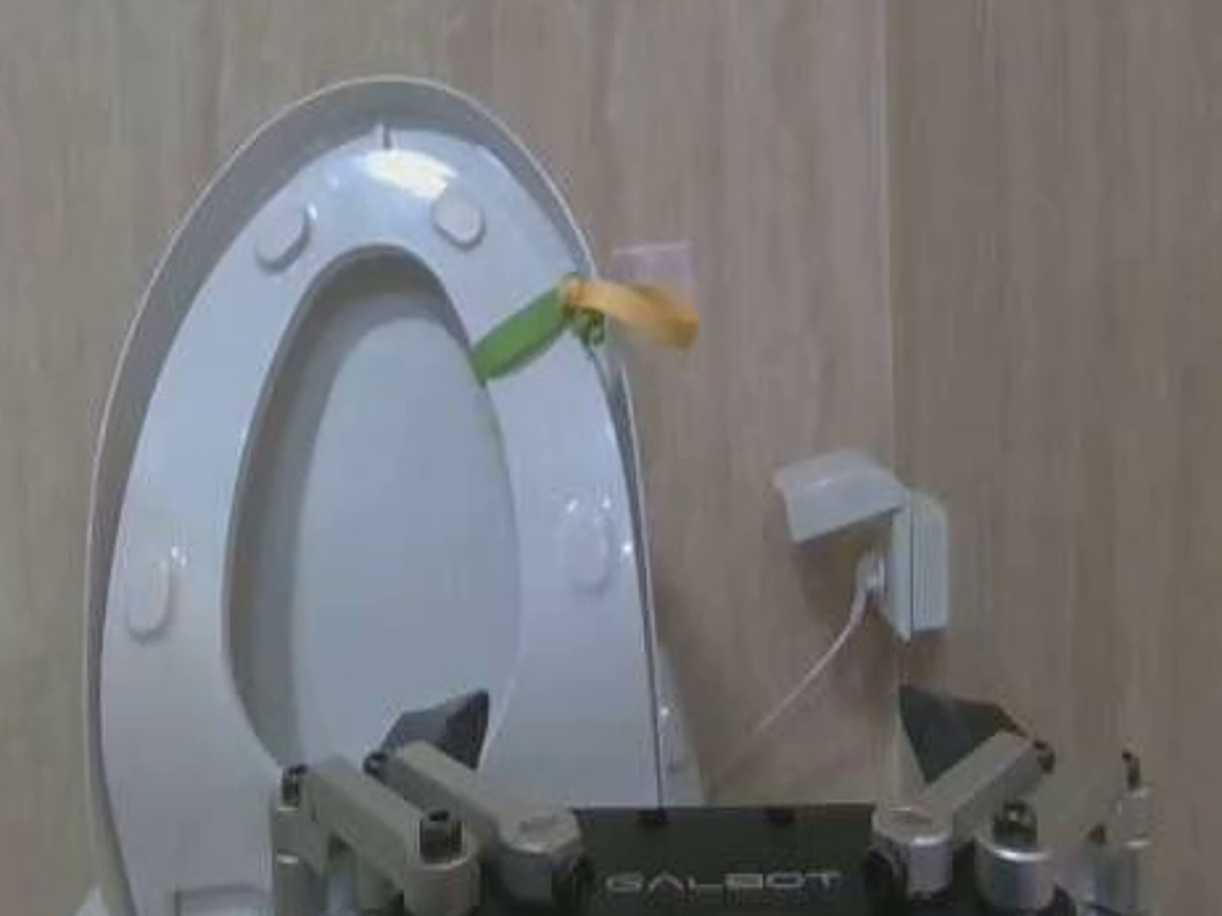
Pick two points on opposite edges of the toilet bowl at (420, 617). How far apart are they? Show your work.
Actual size ≈ 38.9 cm
Endpoints: (89, 553), (667, 665)
Size in the image = √((667 - 89)² + (665 - 553)²) = 589 px
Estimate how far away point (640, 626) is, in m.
0.57
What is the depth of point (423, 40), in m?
0.87
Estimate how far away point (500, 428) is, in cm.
59.0
